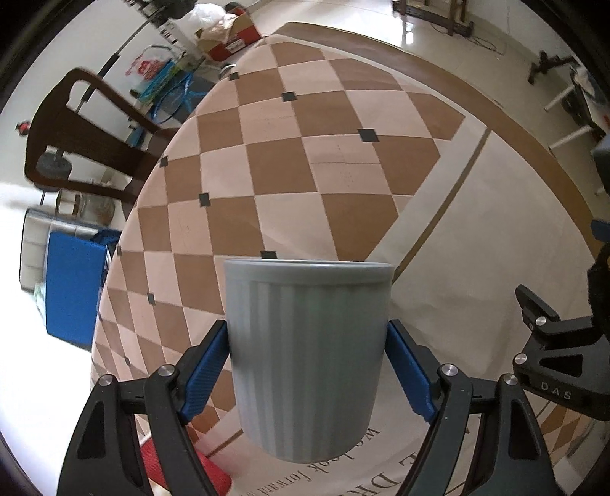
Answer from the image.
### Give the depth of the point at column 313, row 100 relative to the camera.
6.8 inches.

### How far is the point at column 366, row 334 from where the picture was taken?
3.5 inches.

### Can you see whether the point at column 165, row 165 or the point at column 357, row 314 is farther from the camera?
The point at column 165, row 165.

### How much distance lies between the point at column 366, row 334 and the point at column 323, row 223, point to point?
3.8 inches.

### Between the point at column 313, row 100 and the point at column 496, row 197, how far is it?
6.8 inches.

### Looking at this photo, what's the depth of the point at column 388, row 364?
5.9 inches.

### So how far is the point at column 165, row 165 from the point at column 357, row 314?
9.8 inches.

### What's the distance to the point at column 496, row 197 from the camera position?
5.2 inches.

